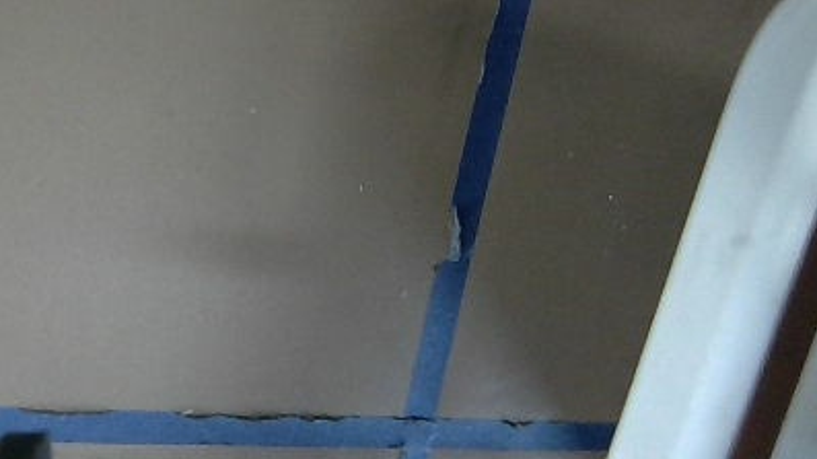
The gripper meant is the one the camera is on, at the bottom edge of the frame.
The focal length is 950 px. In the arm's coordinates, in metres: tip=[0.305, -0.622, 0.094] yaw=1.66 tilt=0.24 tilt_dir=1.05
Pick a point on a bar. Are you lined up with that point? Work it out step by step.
Bar: at (715, 283)
Going straight down, the gripper lands at: (241, 241)
Error right in the picture ≈ 0.040 m
Error up in the picture ≈ 0.042 m (as if seen from straight overhead; perspective puts the point's pixel below the landing spot)
Picture right, in the arm's axes = (cos(yaw), sin(yaw)) = (cos(1.66), sin(1.66)) = (-0.089, 0.996)
Picture up, in the arm's axes = (-sin(yaw), cos(yaw)) = (-0.996, -0.089)
Move = error right × picture right + error up × picture up = 0.040 × (-0.089, 0.996) + 0.042 × (-0.996, -0.089) = (-0.045, 0.036) m
Target = tip + move = (0.305, -0.622) + (-0.045, 0.036) = (0.260, -0.586) m
Length of the move = √((-0.045)² + 0.036²) = 0.058 m
Lined up (within 0.02 m)? 0.058 ≥ 0.02, so no
